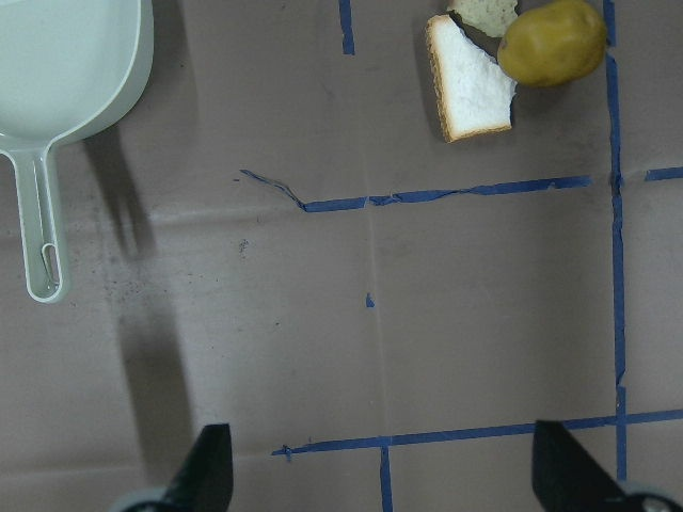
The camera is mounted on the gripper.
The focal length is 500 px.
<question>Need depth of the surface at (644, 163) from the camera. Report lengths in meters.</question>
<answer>0.462 m.</answer>
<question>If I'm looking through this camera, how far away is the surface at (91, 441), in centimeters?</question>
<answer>49.9 cm from the camera.</answer>
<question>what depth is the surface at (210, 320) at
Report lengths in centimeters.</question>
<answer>Roughly 48.3 cm from the viewpoint.</answer>
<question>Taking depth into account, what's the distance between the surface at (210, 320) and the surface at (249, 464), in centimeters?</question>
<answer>Roughly 15.3 cm in a straight line.</answer>
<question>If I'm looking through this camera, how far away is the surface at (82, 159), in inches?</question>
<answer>That's 18.3 in.</answer>
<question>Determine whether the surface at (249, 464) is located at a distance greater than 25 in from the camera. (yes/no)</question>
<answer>no</answer>
